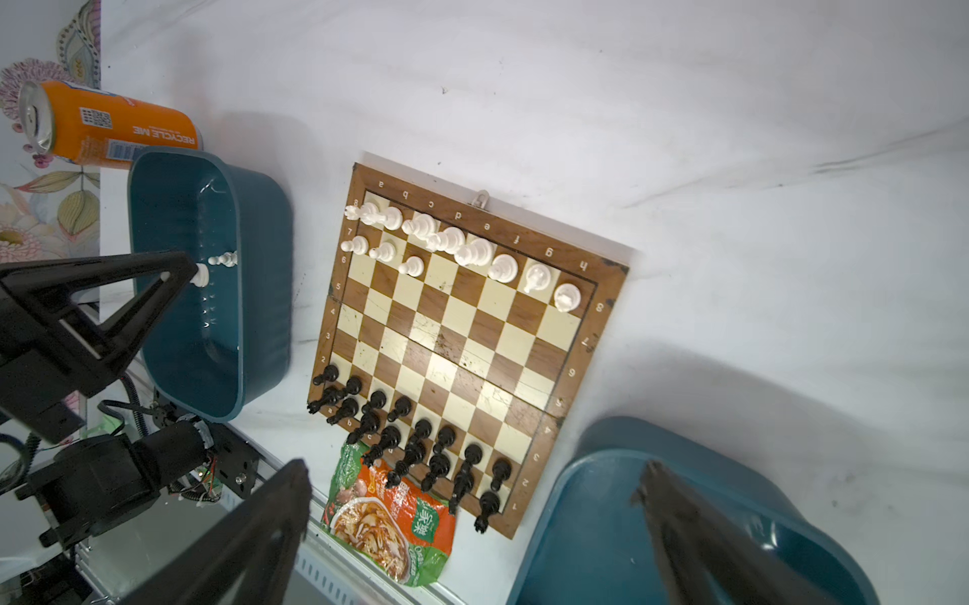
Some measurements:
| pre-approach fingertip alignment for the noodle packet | Left: 0.08 metres, then down: 0.27 metres. |
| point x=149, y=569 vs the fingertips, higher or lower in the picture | Lower. |
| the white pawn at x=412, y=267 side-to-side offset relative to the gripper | Left: 0.05 metres. |
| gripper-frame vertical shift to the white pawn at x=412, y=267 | Down: 0.03 metres. |
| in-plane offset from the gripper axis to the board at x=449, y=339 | Left: 0.02 metres, then down: 0.08 metres. |
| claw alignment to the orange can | Left: 0.33 metres, then up: 0.07 metres. |
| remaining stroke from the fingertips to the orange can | 0.26 metres. |
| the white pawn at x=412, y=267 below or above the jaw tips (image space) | Above. |
